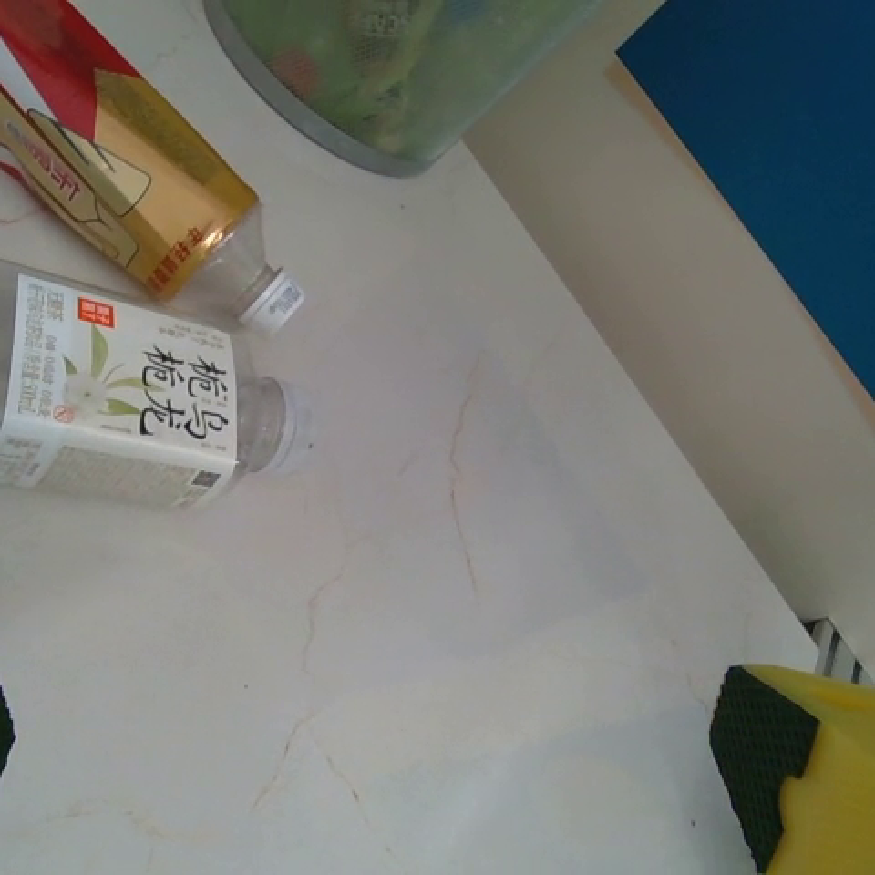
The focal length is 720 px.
Question: check: width of the white label at pixel (121, 391) < 17 centimetres? (Y/N)
Answer: Y

Question: Let me know the depth of the white label at pixel (121, 391). (in cm) A rough figure will do.
Answer: 24 centimetres

